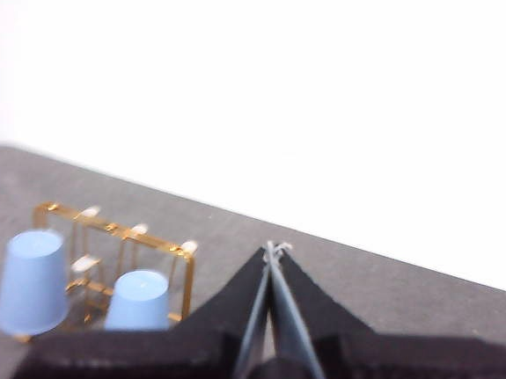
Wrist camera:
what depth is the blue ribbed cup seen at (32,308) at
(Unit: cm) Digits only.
47.3

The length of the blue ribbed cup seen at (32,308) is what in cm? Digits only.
12.6

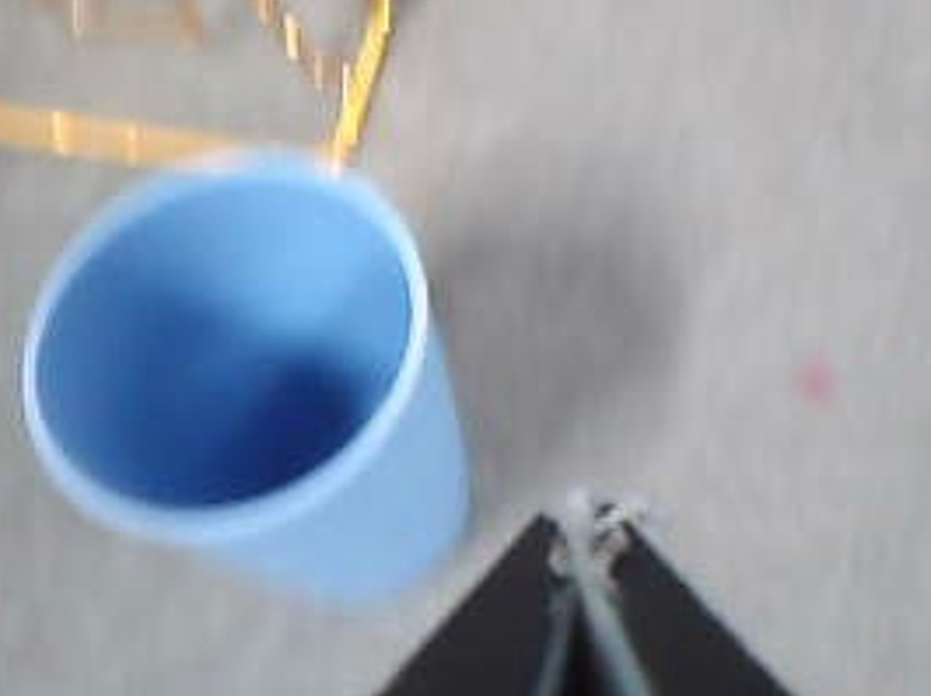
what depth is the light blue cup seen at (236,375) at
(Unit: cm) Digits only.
39.1

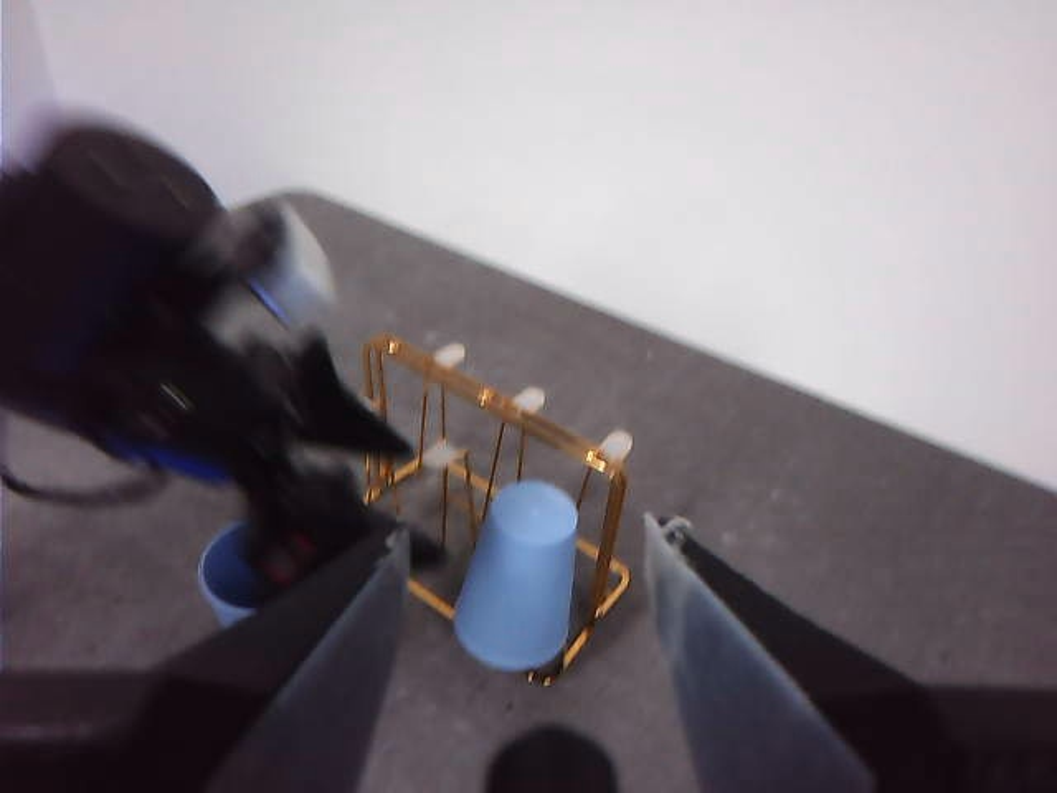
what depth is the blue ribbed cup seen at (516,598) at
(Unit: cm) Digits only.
46.6

